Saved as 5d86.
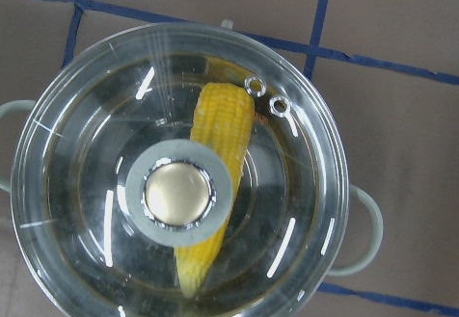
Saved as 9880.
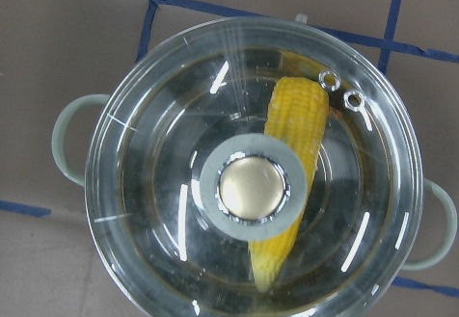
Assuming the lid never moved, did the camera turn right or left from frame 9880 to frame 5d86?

right

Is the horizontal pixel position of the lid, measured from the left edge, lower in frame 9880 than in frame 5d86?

no

